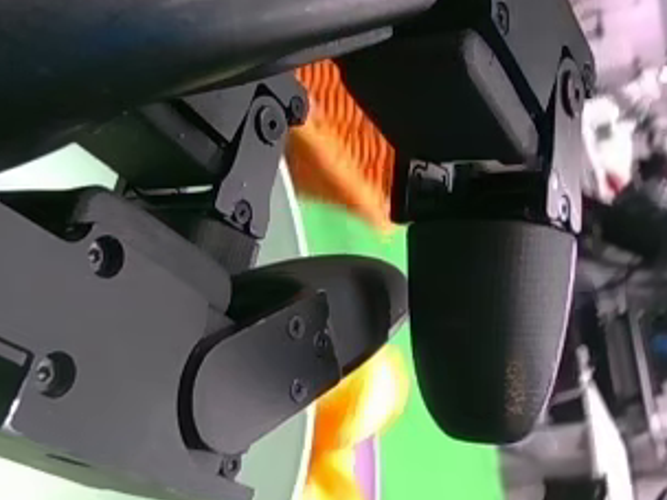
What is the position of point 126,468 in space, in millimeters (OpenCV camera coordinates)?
(-21, 22, 91)

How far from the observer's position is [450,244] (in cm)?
12.8

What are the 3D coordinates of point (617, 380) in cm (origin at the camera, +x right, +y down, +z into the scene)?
(119.6, 55.2, 349.8)

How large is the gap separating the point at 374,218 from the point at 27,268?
352mm

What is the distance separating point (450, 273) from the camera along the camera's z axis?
128 millimetres

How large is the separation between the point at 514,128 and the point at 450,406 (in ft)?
0.143

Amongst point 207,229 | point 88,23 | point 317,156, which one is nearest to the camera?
point 88,23

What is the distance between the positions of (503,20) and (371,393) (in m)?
0.300

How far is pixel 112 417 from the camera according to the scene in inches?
3.55

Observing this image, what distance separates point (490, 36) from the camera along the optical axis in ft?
0.369

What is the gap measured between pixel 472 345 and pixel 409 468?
0.533 metres

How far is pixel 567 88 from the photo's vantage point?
0.130 m

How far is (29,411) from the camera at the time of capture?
0.081 meters

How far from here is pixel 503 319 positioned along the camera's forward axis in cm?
12.6

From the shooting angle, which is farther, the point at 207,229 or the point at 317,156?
the point at 317,156

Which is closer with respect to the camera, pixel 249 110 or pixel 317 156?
pixel 249 110

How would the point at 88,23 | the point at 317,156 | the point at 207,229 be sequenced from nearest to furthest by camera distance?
the point at 88,23, the point at 207,229, the point at 317,156

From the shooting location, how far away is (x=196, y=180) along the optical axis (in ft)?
0.431

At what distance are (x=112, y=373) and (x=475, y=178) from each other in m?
0.065

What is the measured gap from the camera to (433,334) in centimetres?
13.1

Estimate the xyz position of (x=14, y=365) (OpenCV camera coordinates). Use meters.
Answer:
(-0.028, 0.010, 0.081)

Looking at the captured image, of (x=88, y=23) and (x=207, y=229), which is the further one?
(x=207, y=229)
